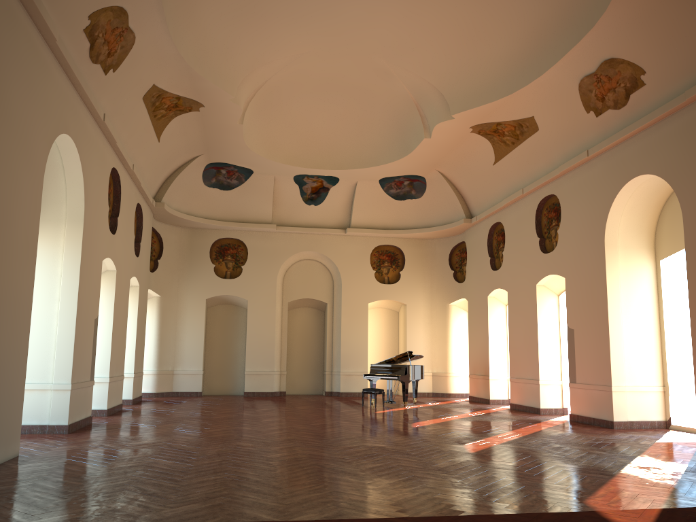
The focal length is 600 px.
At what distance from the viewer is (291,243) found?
19866mm

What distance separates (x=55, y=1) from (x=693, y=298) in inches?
397

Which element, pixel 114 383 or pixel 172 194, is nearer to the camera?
pixel 114 383

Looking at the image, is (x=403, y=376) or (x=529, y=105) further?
(x=403, y=376)

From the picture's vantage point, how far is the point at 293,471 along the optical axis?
265 inches

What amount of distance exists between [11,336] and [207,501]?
11.6 feet

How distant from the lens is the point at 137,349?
15786 mm

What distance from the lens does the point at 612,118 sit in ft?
37.3

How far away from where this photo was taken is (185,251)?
758 inches

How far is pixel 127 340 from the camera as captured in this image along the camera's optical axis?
1545cm

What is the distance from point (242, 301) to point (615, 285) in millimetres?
11768

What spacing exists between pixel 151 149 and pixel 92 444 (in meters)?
8.05

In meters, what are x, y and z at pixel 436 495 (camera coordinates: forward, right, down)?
(5.65, 0.83, 2.14)

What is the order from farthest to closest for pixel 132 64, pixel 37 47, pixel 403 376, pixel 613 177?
1. pixel 403 376
2. pixel 613 177
3. pixel 132 64
4. pixel 37 47

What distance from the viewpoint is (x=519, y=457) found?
7.84m

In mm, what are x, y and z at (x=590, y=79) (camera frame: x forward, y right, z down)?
(11214, 4521, -3495)

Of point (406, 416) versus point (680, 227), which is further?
point (406, 416)

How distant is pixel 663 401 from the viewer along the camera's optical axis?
11520mm

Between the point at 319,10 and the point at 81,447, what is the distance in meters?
9.21

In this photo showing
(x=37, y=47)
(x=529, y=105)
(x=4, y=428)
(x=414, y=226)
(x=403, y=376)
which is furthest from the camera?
(x=414, y=226)

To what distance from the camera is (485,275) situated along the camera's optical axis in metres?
17.5

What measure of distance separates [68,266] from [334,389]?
37.1 ft

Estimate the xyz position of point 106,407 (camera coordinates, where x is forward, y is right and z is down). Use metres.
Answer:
(12.42, -4.98, 2.89)
